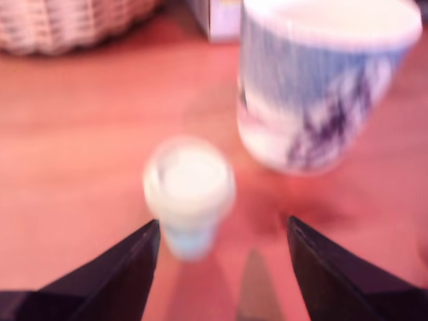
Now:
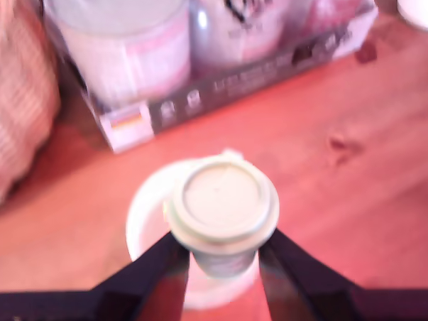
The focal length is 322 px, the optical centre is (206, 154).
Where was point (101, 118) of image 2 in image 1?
out of view
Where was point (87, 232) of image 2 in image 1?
[168, 88]
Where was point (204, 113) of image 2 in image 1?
hidden
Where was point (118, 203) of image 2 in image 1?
[206, 74]
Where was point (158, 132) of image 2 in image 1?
hidden
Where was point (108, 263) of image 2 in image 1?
[187, 114]
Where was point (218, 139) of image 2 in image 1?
hidden
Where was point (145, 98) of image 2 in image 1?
out of view
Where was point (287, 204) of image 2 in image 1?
[410, 109]
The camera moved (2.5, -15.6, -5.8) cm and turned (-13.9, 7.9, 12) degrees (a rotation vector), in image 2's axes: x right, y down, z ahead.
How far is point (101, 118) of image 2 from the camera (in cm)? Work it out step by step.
Same point in image 1: out of view, so can't triangulate
Estimated depth ≈ 26.1 cm
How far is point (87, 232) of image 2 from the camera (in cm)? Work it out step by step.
Same point in image 1: (168, 88)
Lens distortion: small
Without the rotation = (168, 88) rotated by (13.9, -7.9, -12) degrees = (94, 13)
Disparity in y = 13 − 232 = -219 px
Pixels from centre = 13 − 154 = -141 px
Depth = (focal length × move down − pixels from centre × move ahead) / disparity = (322 × (-15.6) − (-141) × (-5.8)) / (-219) = (-5023.2 − 817.8) / (-219) = -5841 / (-219) = 26.7 cm
